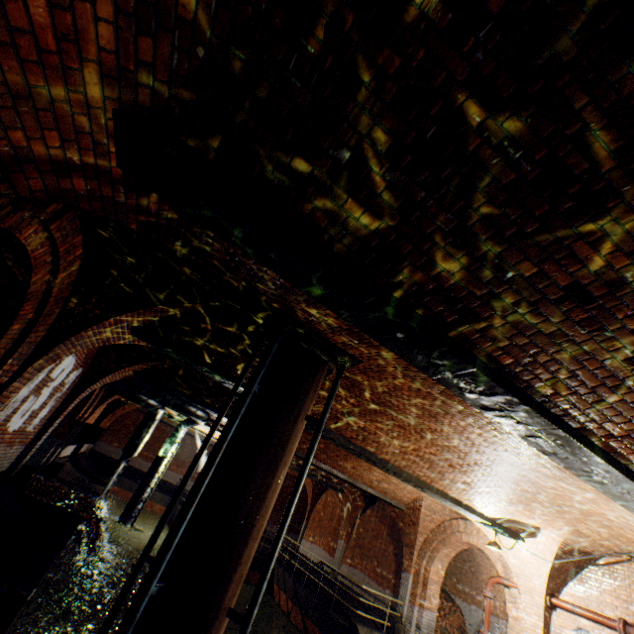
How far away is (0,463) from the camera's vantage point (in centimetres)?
766

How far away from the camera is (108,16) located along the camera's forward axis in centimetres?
166

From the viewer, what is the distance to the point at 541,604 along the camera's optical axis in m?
8.88

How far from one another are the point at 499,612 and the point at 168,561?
58.7 ft

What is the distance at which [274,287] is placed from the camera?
375 cm

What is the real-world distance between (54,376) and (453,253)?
908 cm

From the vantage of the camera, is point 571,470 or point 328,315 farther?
point 571,470

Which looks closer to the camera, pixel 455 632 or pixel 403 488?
pixel 403 488

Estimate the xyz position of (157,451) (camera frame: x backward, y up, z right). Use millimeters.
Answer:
(-26656, -11287, -13453)

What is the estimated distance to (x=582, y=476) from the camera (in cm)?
409

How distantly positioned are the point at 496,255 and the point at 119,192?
10.5 feet

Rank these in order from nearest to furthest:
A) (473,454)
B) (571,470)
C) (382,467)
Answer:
(571,470) < (473,454) < (382,467)

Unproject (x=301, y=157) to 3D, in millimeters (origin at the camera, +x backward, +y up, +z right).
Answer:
(-2174, 1097, -105)

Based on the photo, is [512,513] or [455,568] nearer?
[512,513]

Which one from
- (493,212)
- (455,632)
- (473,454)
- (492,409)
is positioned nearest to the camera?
(493,212)

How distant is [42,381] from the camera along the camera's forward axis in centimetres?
698

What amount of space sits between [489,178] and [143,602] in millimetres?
4450

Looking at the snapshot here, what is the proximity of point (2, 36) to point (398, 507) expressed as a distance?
16.1 meters

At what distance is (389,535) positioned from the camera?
1479cm

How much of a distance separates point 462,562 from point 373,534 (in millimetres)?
4958

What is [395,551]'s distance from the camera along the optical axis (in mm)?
14062

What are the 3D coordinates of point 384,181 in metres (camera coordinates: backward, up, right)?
(-2.15, 0.92, 0.46)

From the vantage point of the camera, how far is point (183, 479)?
4234 millimetres
